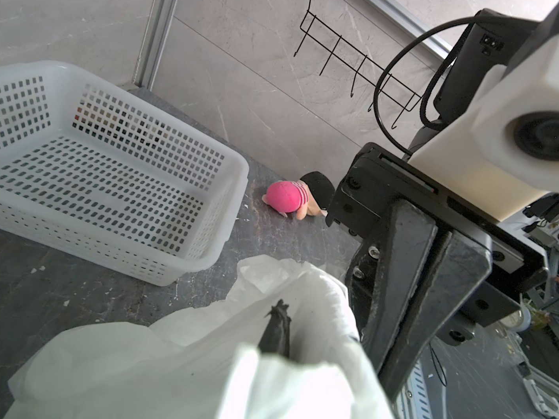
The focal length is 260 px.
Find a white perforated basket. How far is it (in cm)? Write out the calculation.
Position in the image: (64, 163)
Endpoints: (48, 245), (108, 82)
Span in pixels = √((108 - 48)² + (245 - 82)²) = 174 px
Actual span ≈ 25.9 cm
Depth = focal length × actual span / span in pixels = 260 × 25.9 / 174 = 38.7 cm
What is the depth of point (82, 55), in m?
0.546
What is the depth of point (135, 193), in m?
0.448
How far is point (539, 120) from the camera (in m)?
0.078
